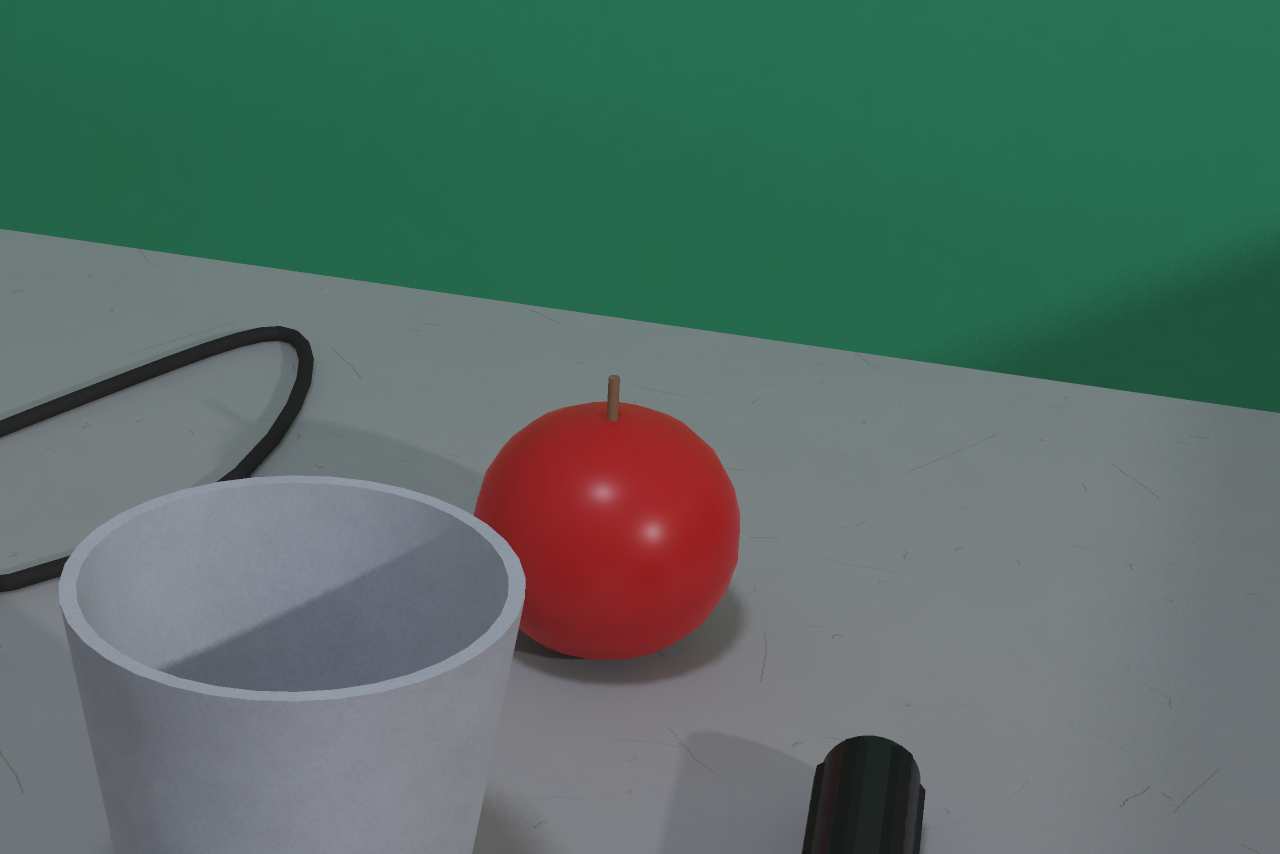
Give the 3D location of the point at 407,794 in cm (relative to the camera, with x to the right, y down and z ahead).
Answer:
(-4.0, 6.3, 50.6)

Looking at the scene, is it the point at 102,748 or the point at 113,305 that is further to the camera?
the point at 113,305

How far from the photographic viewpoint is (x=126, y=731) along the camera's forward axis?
1.643ft

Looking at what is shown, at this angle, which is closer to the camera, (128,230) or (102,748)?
(102,748)

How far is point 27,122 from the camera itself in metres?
0.97

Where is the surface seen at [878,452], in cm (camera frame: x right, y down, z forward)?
(6.2, 0.7, 76.6)

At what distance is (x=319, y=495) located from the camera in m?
0.56

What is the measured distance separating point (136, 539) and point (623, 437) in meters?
0.14

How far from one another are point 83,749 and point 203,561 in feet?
0.29

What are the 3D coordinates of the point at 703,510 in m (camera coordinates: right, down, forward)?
(0.014, 0.018, 0.641)

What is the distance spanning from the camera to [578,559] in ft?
2.08

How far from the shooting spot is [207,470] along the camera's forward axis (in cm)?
73.9

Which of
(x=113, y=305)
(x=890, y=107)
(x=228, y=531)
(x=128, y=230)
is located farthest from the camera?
(x=128, y=230)

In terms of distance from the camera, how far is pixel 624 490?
0.63m

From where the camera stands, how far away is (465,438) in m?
0.76

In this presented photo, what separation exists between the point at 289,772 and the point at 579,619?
15.3cm

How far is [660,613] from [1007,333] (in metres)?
0.31

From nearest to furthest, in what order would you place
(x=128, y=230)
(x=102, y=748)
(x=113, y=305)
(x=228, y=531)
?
(x=102, y=748)
(x=228, y=531)
(x=113, y=305)
(x=128, y=230)

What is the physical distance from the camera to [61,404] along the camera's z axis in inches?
29.97

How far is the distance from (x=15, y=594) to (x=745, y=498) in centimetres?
18.1

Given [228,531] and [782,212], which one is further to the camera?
[782,212]

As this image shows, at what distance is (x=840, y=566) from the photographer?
709 millimetres

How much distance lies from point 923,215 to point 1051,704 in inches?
11.21
